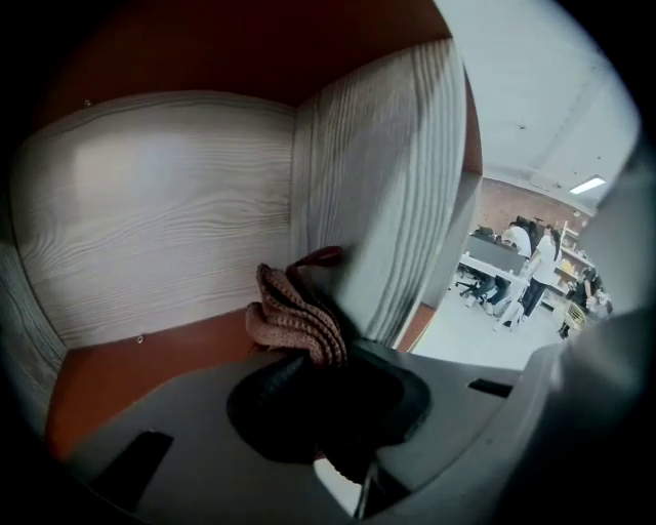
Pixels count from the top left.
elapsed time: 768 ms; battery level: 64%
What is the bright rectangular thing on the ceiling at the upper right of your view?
A ceiling light
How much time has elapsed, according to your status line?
The elapsed time is 768 ms.
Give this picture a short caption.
Gripper holding brown cloth in a wooden compartment
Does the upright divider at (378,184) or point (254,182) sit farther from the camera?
point (254,182)
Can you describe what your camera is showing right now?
My gripper is holding a brown knitted cloth inside a compartment with pale wood-grain panels, and people are gathered around tables in a bright room to the right.
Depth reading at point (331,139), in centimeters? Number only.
8.6
